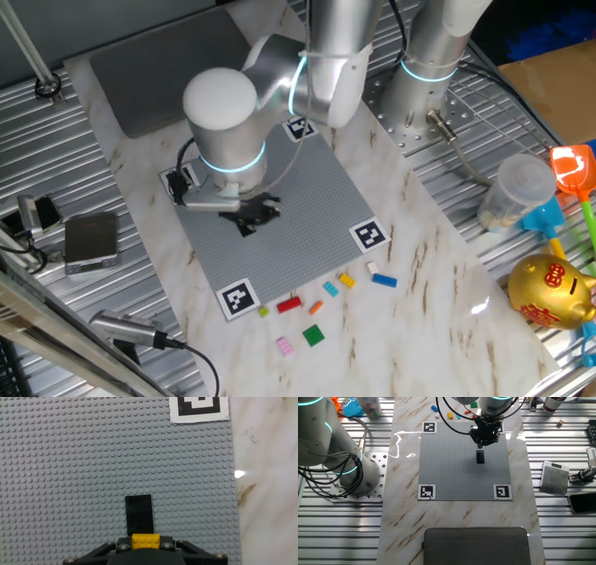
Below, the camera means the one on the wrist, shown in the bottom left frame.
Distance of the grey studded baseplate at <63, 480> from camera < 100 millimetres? No.
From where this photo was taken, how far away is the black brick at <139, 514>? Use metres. 0.273 metres.
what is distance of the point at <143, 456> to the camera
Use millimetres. 275 millimetres.
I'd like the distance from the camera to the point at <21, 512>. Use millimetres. 278 millimetres.
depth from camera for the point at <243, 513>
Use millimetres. 274 millimetres.
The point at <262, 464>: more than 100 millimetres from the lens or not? Yes.
